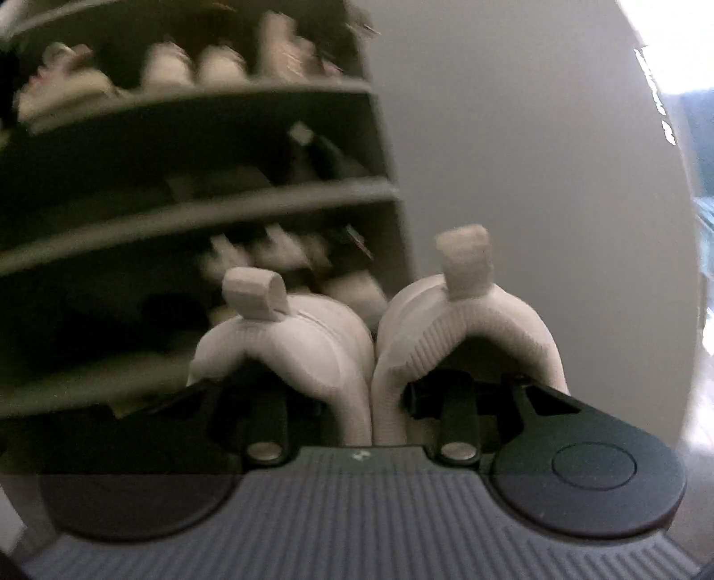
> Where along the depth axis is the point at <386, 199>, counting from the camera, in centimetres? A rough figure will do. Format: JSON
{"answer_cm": 48}
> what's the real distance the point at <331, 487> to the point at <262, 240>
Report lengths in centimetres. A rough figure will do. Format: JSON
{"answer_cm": 45}
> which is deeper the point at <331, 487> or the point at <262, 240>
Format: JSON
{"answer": "point at <262, 240>"}
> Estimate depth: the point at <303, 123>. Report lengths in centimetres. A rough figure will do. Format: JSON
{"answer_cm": 54}
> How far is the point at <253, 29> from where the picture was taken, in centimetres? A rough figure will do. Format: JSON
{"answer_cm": 40}
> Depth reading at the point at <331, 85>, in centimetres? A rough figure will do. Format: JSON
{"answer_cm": 44}
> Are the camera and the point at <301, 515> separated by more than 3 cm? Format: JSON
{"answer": true}
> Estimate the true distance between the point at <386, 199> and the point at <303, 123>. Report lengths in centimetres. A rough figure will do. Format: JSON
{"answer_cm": 22}
